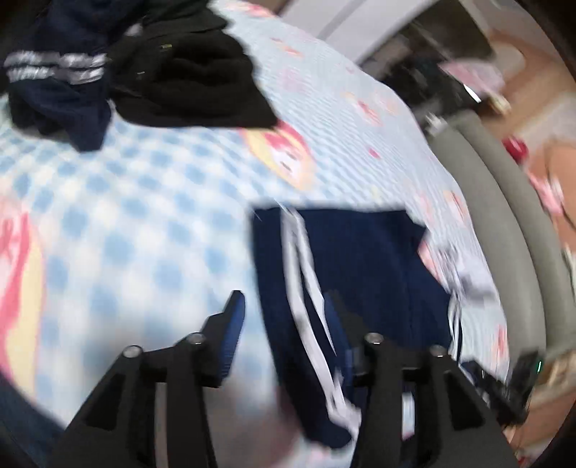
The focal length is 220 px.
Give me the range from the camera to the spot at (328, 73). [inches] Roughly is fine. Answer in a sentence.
The camera is 23 in from the spot at (328, 73).
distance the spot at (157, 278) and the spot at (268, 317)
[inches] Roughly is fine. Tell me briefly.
Estimated: 4 in.
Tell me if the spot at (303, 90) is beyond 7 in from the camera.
yes
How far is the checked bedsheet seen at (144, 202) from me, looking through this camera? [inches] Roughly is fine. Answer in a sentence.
That's 6 in.
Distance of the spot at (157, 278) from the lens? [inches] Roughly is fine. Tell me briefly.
Roughly 5 in.
